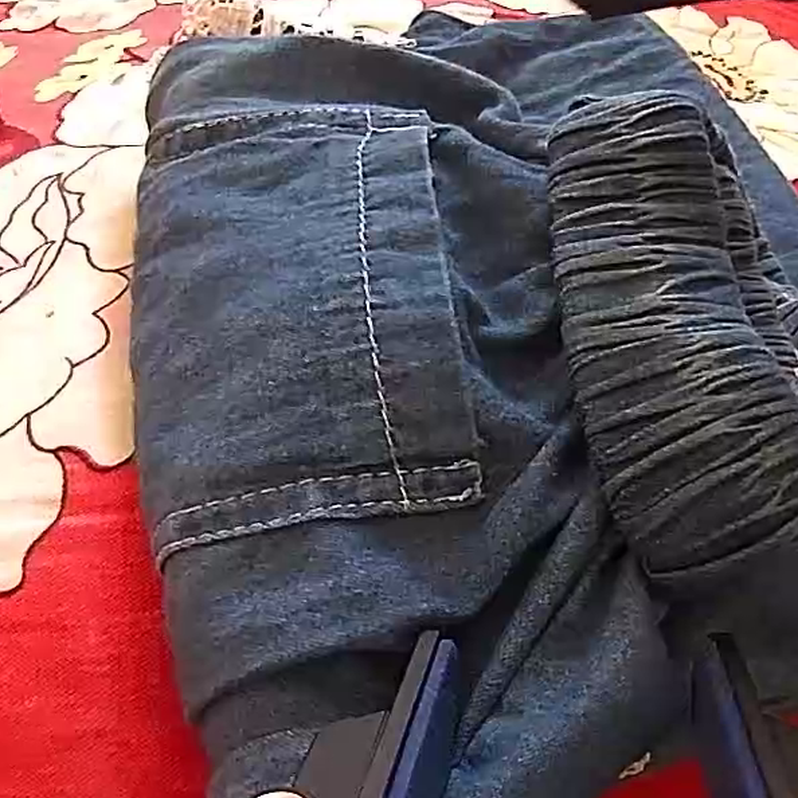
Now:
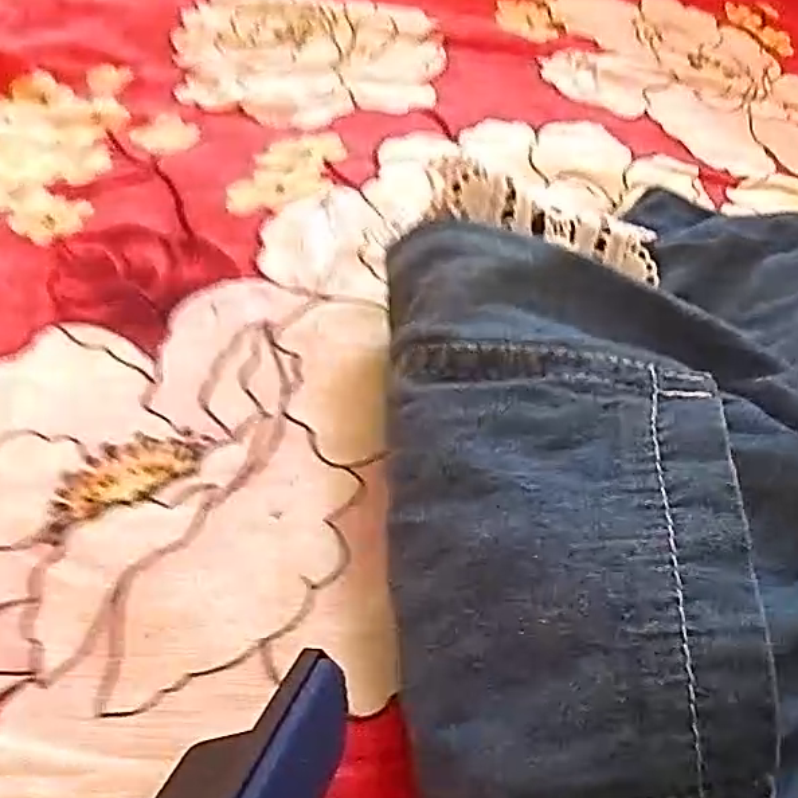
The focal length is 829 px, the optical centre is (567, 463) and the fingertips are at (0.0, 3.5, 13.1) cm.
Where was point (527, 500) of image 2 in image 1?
[237, 230]
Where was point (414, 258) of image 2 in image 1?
[163, 77]
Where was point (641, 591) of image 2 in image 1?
[329, 275]
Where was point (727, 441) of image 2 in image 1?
[426, 156]
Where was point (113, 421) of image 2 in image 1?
out of view
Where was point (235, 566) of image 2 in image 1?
[10, 360]
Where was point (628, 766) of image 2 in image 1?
[314, 435]
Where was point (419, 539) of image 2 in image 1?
[148, 289]
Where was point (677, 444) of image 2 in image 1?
[380, 163]
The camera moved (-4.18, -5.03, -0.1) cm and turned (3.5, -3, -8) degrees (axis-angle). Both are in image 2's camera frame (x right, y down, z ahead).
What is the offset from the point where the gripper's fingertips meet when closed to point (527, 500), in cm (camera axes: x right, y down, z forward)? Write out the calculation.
Same point in image 1: (237, 230)
Lens distortion: too large to triangulate
Depth by eye ≈ 15.0 cm
Right of the camera = (x - centre x) · depth / focal length = (527 - 567) · 15.0 / 829 = -0.7 cm
Down from the camera = (y - centre y) · depth / focal length = (500 - 463) · 15.0 / 829 = 0.7 cm
From the fingertips = (right, down, depth) - fingertips = (-0.7, 0.7, 15.0) - (0.0, 3.5, 13.1) = (-0.7, -2.8, 1.9) cm
Between the fingers? no
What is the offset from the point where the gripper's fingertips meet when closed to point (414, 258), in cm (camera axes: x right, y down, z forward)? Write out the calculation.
Same point in image 1: (163, 77)
Lens distortion: too large to triangulate
Depth by eye ≈ 18.3 cm
Right of the camera ≈ -3.5 cm
Down from the camera ≈ -4.7 cm
From the fingertips = (right, down, depth) - fingertips = (-3.5, -4.7, 18.3) - (0.0, 3.5, 13.1) = (-3.5, -8.2, 5.2) cm
Between the fingers? no
